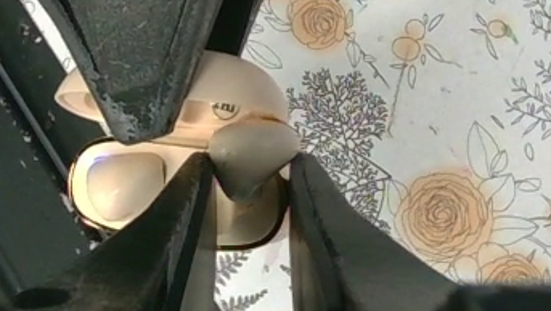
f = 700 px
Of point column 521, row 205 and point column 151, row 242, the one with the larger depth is point column 521, row 205.
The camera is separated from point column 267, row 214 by 4.2 inches.
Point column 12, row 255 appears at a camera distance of 13.4 inches.
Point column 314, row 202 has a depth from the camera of 4.3 inches.
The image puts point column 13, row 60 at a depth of 13.7 inches.
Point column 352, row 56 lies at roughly 12.7 inches from the camera.
